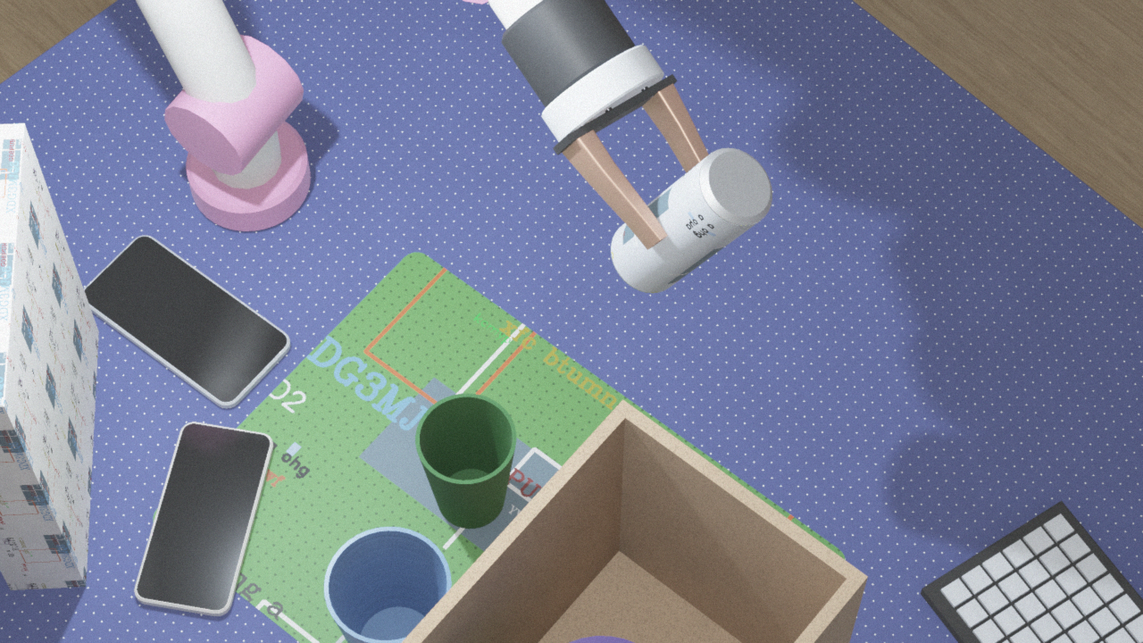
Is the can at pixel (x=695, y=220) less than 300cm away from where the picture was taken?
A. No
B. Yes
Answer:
B. Yes
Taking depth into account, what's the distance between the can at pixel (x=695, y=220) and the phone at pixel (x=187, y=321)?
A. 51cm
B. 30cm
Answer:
A. 51cm
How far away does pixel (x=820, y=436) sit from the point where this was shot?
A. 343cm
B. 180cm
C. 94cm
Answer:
B. 180cm
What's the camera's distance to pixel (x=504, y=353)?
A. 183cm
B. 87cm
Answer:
A. 183cm
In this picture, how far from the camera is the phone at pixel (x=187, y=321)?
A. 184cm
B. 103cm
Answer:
A. 184cm
